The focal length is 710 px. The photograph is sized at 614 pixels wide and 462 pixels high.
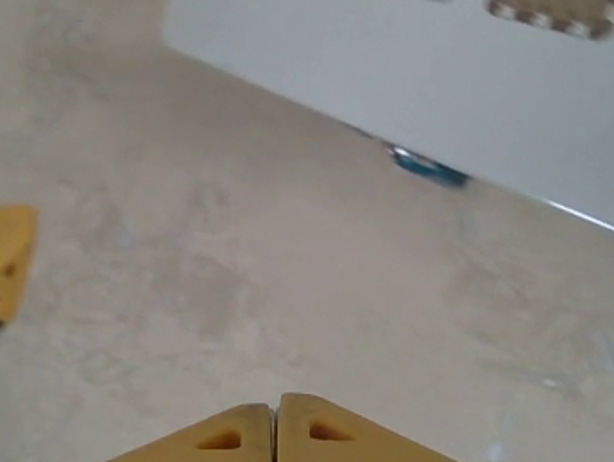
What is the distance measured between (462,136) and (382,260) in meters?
0.12

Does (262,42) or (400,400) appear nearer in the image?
(262,42)

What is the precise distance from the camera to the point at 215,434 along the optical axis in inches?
3.30

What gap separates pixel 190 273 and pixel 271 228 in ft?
0.20

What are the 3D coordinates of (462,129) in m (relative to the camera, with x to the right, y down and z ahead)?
(0.047, -0.031, 0.215)

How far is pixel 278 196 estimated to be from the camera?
363 millimetres

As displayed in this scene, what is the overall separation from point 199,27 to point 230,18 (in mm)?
18

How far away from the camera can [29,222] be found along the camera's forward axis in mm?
221

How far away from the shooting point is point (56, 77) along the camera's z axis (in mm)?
504

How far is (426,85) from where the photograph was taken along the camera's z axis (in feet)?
0.74

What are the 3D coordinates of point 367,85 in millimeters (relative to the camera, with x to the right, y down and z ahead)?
(20, -50, 238)

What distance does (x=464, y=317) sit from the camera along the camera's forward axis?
29.6cm

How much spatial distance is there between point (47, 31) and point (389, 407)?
0.39 meters

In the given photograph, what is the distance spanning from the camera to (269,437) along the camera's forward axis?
0.08 metres

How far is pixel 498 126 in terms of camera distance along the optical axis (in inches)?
8.19

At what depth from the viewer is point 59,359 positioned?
1.475ft

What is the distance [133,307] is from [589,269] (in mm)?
257

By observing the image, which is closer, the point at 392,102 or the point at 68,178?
the point at 392,102

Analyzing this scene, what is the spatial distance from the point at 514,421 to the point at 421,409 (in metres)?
0.04

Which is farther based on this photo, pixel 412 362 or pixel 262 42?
pixel 412 362

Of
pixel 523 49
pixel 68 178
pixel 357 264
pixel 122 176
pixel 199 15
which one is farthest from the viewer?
pixel 68 178

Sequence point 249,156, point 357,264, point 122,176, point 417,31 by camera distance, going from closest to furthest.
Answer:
point 417,31, point 357,264, point 249,156, point 122,176

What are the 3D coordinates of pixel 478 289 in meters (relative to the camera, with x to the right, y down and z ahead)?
(0.070, 0.023, 0.294)
